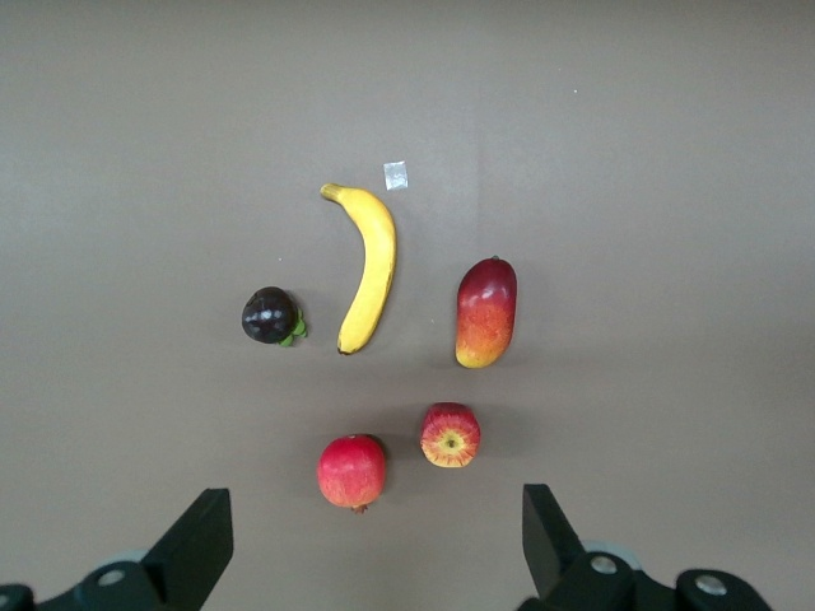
Which way should the gripper move sideways to back away from the apple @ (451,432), right or left, from the camera's view?
(A) left
(B) right
(A) left
If the gripper's shell got scuffed by the apple, which side, right or left in the camera's view, would the scuff least likely be on?
(A) left
(B) right
(A) left
